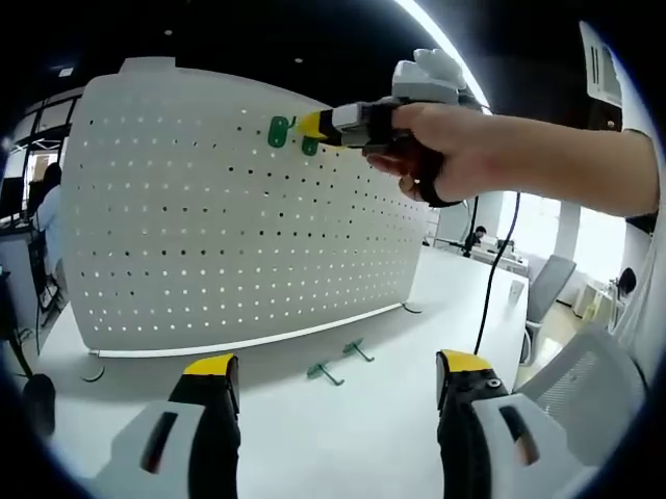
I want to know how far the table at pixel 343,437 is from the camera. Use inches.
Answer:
7.0 in
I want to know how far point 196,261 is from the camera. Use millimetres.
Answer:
232 mm
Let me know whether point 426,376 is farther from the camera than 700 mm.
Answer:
no
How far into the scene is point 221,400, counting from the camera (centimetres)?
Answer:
6.2 cm
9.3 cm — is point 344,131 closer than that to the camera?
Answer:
no
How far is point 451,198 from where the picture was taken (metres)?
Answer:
0.172 m
